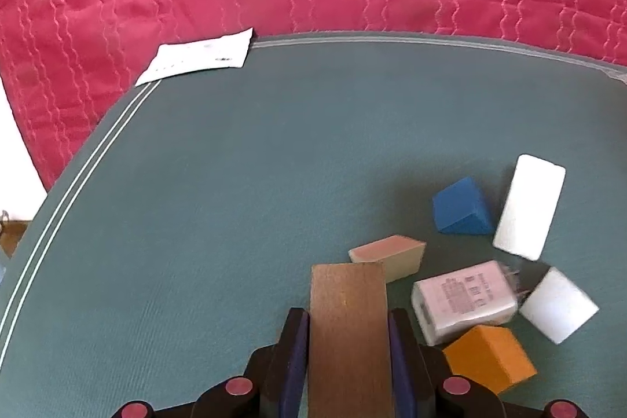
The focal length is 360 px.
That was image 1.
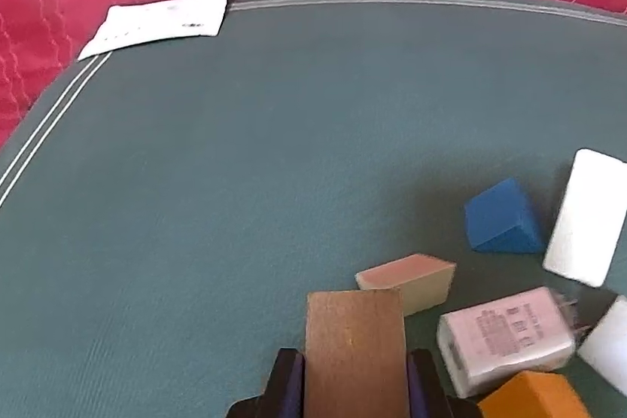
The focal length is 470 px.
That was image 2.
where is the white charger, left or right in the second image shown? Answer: right
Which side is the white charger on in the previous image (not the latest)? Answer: right
